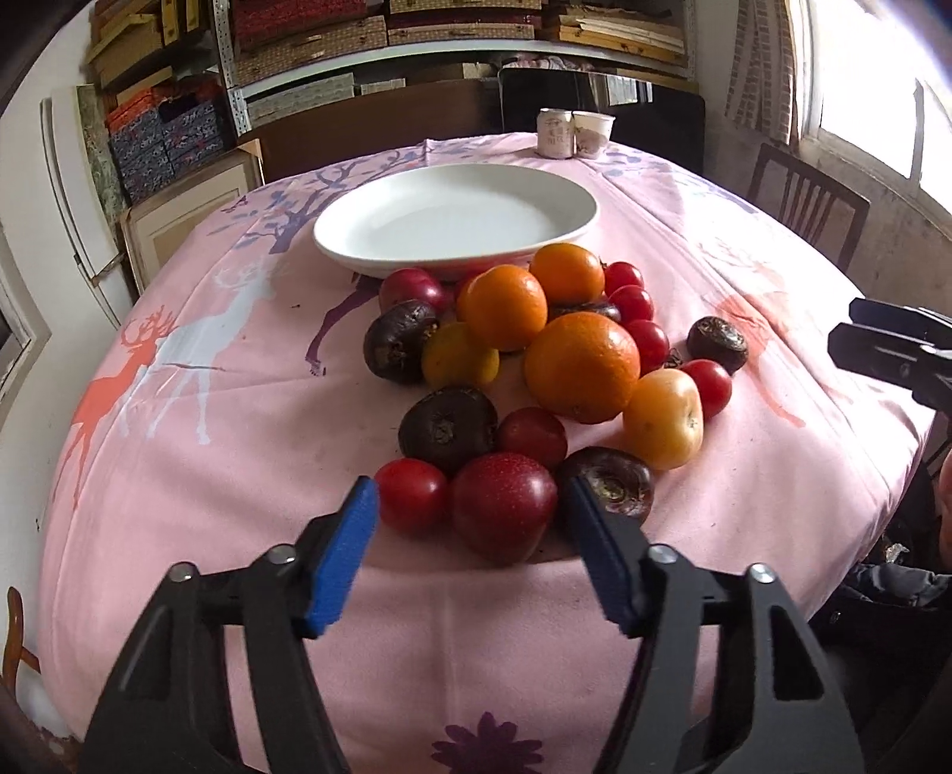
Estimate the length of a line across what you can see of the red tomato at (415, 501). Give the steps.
Physical size ≈ 2.9 cm
Edge pixels: (408, 458), (422, 535)
Size in pixels = √((422 − 408)² + (535 − 458)²) = 78 px
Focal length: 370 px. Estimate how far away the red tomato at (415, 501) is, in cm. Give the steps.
Distance from the camera = focal length × physical size / size in pixels = 370 × 2.9 / 78 = 13.8 cm
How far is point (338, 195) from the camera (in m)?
0.44
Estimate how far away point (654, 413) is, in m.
0.13
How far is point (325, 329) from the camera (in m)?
0.23
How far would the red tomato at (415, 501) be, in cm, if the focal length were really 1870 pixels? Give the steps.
Distance from the camera = focal length × physical size / size in pixels = 1870 × 2.9 / 78 = 69.5 cm
